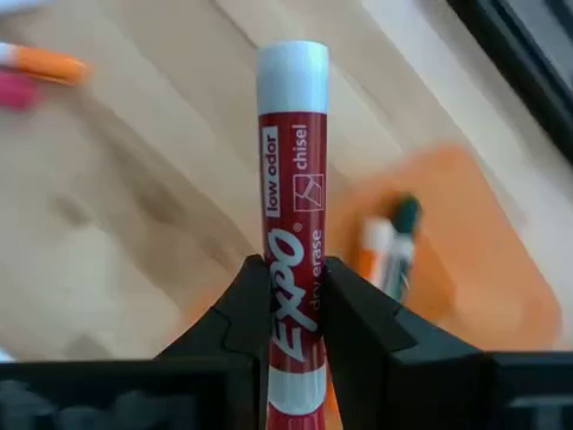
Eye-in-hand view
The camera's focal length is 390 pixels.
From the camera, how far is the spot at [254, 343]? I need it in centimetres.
That's 6.2 cm.

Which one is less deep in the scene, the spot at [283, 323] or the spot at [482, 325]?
Going with the spot at [283, 323].

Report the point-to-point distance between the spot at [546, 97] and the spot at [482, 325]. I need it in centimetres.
Close to 16.7 cm.

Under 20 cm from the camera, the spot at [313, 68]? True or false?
True.

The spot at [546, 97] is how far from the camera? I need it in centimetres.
About 28.4 cm from the camera.

